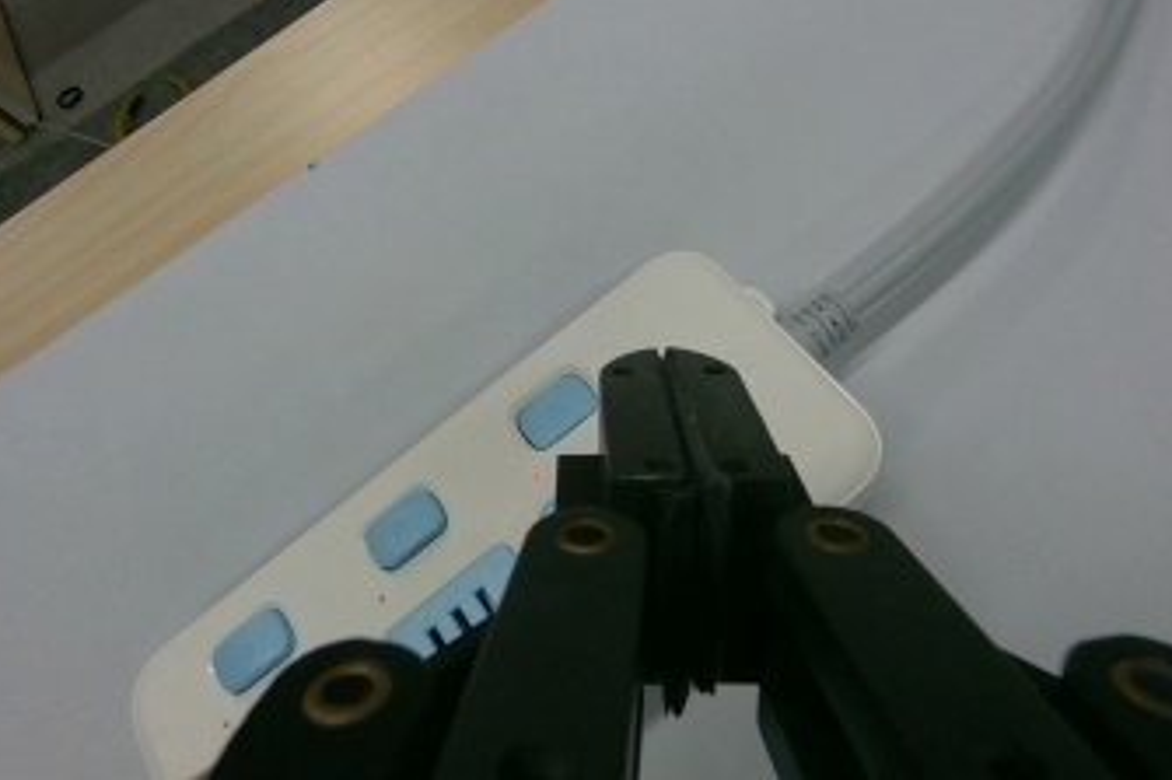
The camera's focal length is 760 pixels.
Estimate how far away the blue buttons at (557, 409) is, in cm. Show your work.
Real size ≈ 1.9 cm
Endpoints: (522, 438), (587, 385)
Apparent size = √((587 − 522)² + (438 − 385)²) = 84 px
Depth = focal length × real size ÷ apparent size = 760 × 1.9 ÷ 84 = 17.2 cm
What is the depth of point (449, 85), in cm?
25.9
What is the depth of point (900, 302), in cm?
19.3
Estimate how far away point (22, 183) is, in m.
1.423
